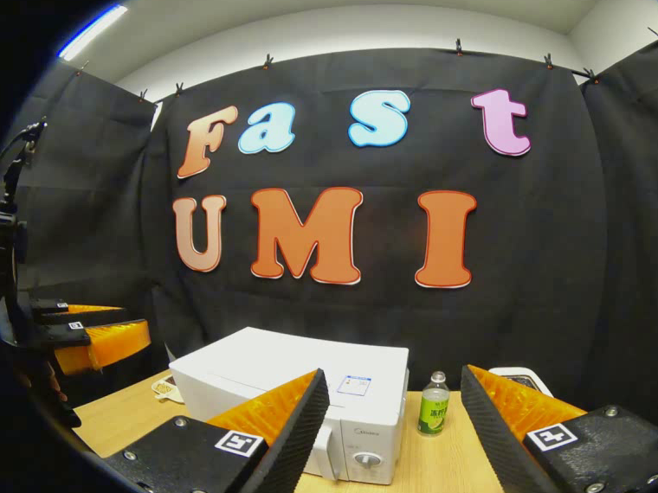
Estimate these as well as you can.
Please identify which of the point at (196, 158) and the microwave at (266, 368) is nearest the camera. the microwave at (266, 368)
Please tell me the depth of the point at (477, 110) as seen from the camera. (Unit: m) 0.673 m
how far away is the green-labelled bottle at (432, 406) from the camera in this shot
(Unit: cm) 44.8 cm
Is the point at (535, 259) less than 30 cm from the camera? no
